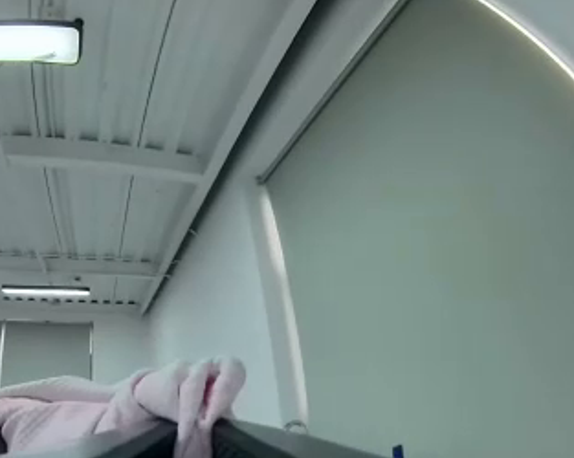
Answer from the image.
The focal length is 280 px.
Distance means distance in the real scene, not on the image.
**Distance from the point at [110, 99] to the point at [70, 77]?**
0.29m.

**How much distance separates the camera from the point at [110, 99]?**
1.50m.

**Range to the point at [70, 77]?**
1.27m.

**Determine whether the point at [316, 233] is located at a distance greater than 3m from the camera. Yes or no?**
No.

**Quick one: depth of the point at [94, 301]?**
3.85m.

